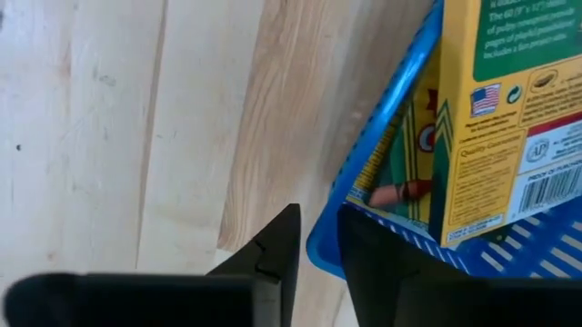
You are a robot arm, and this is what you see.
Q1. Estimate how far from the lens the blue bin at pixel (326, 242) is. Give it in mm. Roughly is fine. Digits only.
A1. 105

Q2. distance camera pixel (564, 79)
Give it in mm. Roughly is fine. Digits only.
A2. 92

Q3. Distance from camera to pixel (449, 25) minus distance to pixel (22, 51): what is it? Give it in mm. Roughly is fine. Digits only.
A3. -65

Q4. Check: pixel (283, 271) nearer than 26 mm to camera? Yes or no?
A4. no

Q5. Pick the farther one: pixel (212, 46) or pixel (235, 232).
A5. pixel (235, 232)

